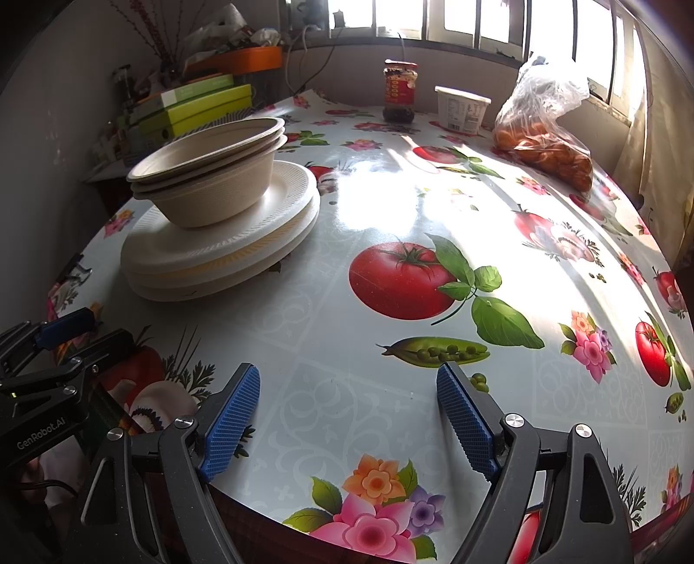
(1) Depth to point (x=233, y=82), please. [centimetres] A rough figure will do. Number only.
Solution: 50
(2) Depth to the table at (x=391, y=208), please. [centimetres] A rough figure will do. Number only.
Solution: 22
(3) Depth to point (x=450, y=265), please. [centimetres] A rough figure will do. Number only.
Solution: 17
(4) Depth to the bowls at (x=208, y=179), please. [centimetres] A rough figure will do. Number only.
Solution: 13
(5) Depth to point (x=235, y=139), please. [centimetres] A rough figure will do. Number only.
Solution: 20
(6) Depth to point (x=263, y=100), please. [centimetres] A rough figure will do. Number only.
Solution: 62
